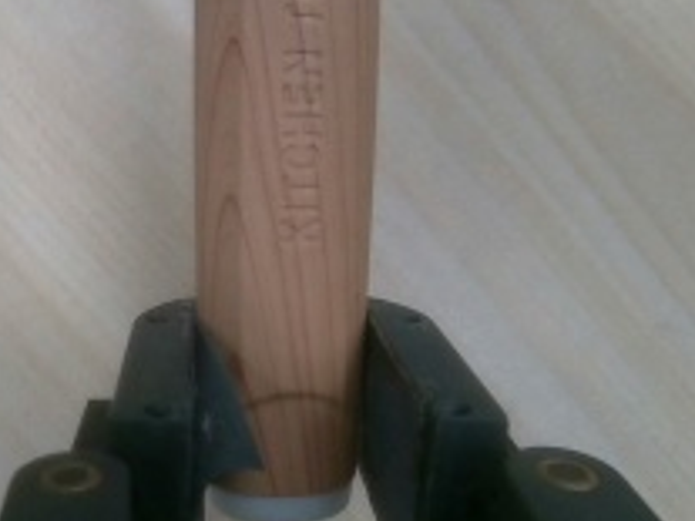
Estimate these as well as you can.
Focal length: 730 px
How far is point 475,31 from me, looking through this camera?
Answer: About 16.2 cm.
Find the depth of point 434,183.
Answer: About 15.7 cm.
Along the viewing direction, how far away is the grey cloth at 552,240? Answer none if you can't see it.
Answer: none
